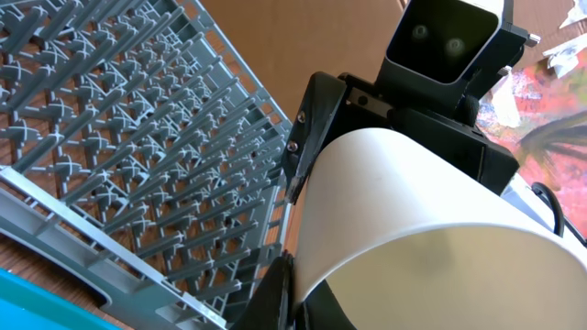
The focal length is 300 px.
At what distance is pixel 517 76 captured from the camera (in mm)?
748

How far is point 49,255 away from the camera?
0.905 feet

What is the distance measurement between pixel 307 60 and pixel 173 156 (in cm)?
48.3

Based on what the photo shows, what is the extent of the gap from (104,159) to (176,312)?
0.719ft

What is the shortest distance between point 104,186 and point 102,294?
4.95 inches

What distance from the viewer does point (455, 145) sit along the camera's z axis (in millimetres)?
171

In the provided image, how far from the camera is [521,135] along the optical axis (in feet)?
2.711

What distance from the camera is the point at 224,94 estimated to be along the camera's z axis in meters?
0.618

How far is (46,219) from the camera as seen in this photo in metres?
0.262

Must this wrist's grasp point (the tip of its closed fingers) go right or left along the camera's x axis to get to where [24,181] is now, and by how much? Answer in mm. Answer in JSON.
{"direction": "left", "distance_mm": 213}

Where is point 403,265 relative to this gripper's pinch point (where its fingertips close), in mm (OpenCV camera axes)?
(47, 8, 30)

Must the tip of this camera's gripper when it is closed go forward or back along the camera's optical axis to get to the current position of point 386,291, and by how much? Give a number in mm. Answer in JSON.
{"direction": "forward", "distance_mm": 27}

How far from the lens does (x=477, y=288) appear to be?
0.346 feet

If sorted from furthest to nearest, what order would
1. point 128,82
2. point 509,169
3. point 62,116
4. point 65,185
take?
point 128,82, point 62,116, point 65,185, point 509,169

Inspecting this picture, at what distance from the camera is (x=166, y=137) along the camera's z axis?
0.480 meters

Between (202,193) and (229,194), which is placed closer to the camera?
(202,193)

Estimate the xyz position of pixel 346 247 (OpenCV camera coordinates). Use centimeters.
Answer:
(1.2, 1.8, 6.7)

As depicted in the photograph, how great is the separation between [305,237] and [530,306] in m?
0.071

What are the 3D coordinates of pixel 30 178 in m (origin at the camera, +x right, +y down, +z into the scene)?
(-0.285, 0.013, 0.319)

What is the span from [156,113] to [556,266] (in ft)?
1.641

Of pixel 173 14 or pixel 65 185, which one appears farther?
pixel 173 14

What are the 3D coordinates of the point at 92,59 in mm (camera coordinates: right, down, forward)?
(-265, -140, 387)

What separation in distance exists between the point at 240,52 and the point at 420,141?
2.412 ft

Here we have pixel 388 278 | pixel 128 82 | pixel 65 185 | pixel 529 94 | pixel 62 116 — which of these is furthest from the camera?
pixel 529 94

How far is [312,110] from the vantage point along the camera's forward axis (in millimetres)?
160

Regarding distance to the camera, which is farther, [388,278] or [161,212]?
[161,212]

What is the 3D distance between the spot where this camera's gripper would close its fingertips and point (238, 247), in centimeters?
44.2
